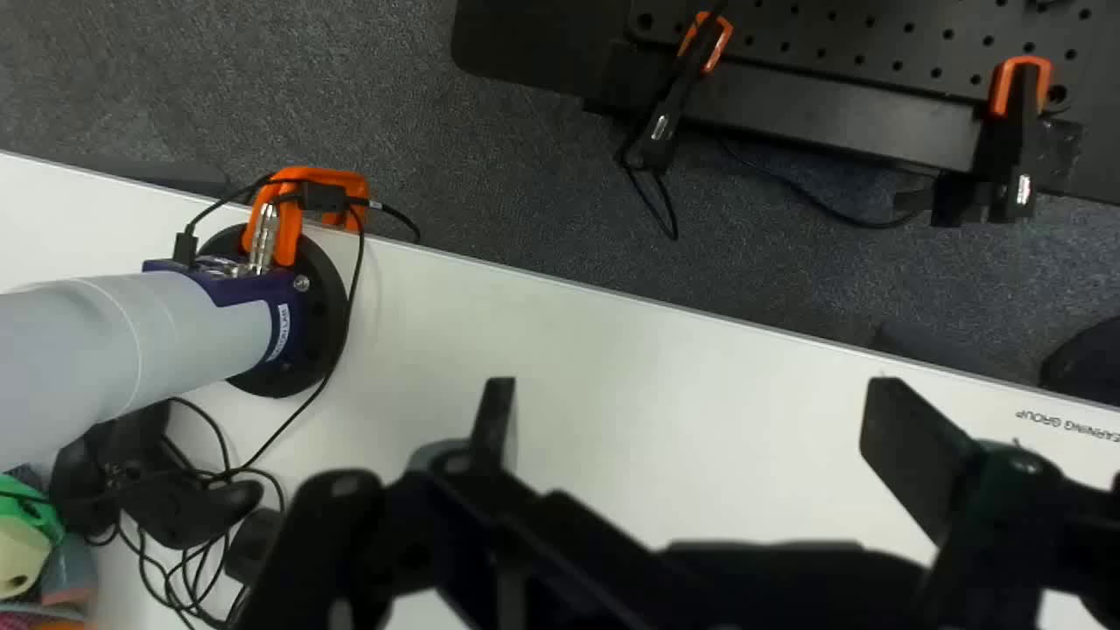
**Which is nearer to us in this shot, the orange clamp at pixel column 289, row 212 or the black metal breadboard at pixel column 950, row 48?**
the black metal breadboard

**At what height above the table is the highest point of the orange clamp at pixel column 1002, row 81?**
0.019 metres

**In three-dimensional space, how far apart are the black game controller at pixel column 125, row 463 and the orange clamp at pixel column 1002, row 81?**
0.775 metres

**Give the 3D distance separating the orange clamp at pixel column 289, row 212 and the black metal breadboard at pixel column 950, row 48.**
0.526 metres

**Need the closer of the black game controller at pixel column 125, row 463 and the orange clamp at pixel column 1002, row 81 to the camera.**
the orange clamp

